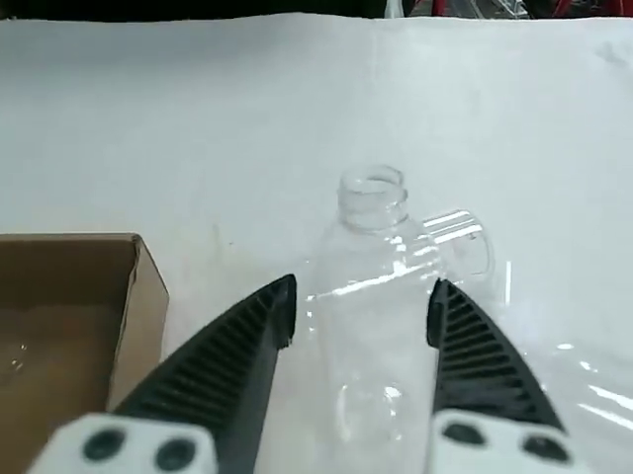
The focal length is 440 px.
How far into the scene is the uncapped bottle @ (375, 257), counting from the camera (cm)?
Somewhere near 23.5 centimetres.
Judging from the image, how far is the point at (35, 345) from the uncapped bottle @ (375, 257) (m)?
Roughly 0.166 metres.
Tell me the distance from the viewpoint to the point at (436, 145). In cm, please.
That's 28.3 centimetres.
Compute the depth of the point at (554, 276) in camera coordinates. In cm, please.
It's roughly 23.1 centimetres from the lens.
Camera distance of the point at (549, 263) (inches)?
Somewhere near 9.2 inches.
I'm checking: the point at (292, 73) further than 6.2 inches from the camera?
Yes
